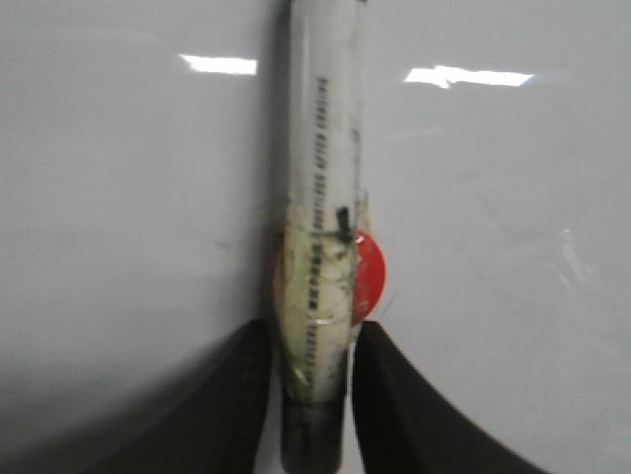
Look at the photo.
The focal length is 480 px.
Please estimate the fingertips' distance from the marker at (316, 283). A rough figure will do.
Distance is 1 inch.
